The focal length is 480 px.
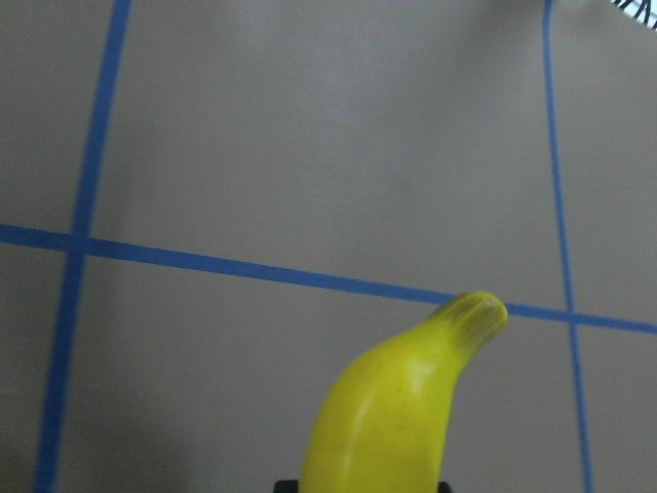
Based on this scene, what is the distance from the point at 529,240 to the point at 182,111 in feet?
1.08

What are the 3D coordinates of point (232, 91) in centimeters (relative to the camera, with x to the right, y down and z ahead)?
(-6.8, -11.0, 33.6)

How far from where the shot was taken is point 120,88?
30.1 cm

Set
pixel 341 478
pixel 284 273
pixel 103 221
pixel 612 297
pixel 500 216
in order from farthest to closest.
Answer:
pixel 612 297 → pixel 500 216 → pixel 284 273 → pixel 103 221 → pixel 341 478

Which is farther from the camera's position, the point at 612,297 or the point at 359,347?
the point at 612,297

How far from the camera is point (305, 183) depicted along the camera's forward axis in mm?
351

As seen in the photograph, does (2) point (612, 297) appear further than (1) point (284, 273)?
Yes

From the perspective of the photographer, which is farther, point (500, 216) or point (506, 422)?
point (500, 216)

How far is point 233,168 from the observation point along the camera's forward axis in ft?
1.07

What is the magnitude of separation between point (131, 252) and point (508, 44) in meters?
0.42

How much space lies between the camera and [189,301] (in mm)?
299

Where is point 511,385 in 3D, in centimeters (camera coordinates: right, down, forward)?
(15.8, 11.8, 41.0)

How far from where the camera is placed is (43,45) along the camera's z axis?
284 mm

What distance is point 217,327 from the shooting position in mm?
304

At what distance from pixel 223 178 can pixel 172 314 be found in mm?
96

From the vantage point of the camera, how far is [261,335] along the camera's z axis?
12.45 inches

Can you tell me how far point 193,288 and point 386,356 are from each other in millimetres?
176

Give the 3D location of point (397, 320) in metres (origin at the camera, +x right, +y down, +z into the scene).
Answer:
(0.053, 0.056, 0.368)

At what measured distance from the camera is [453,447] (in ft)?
1.22

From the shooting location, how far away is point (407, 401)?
145 millimetres

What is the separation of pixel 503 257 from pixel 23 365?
14.64 inches

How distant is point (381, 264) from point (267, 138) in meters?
0.13

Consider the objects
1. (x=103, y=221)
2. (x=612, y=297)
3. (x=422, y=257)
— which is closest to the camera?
(x=103, y=221)
